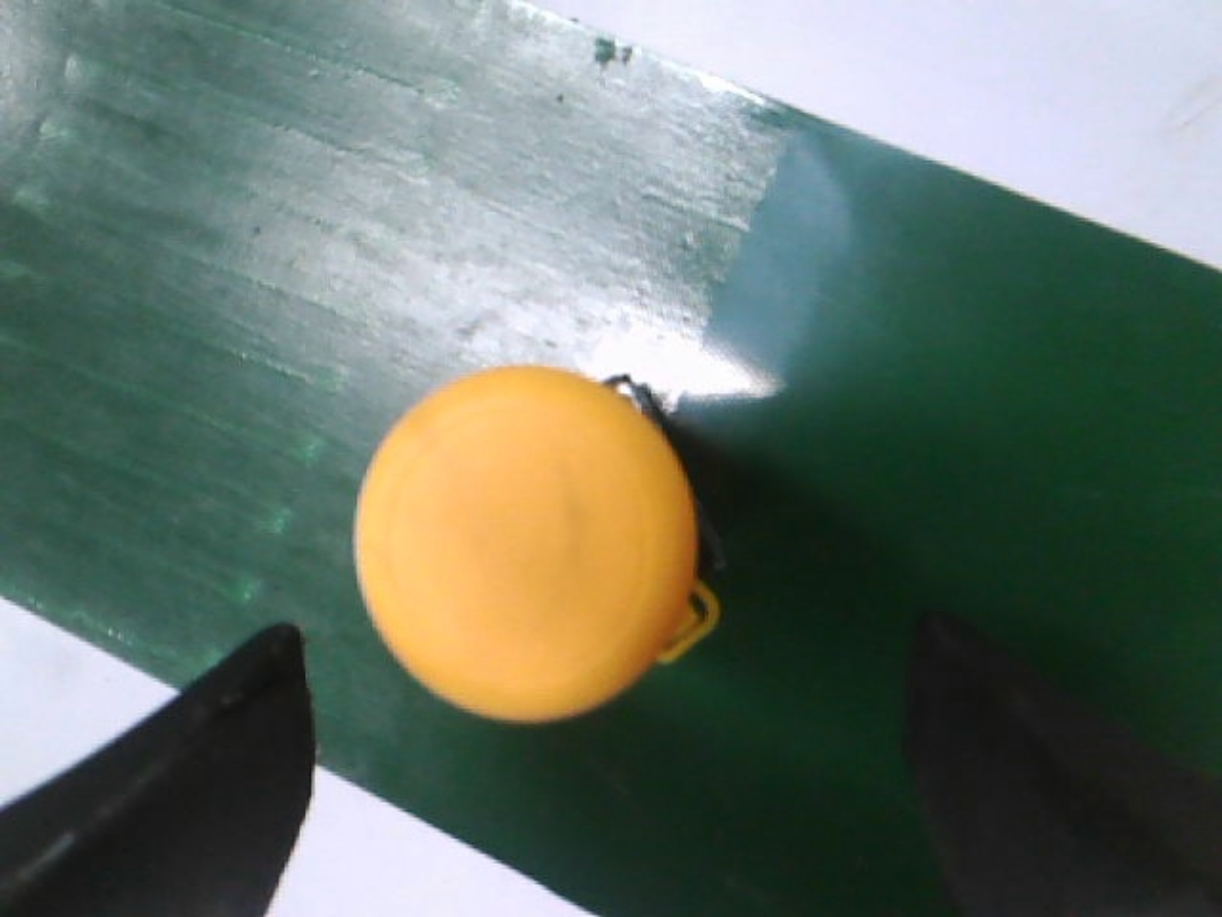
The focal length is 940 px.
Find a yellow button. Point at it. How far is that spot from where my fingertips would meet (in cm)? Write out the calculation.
Where the fingertips would meet: at (628, 694), depth ≈ 11.7 cm
Yellow button: at (527, 511), depth ≈ 10.9 cm
Forward = object depth − fingertip depth = 10.9 − 11.7 = -0.8 cm
Right of the fingertips ≈ -1.2 cm
Down from the fingertips ≈ -2.3 cm
Total distance = √(forward² + right² + down²) = √((-0.8)² + (-1.2)² + (-2.3)²) = 2.7 cm
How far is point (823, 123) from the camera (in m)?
0.170
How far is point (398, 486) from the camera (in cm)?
11.2
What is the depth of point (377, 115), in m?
0.181
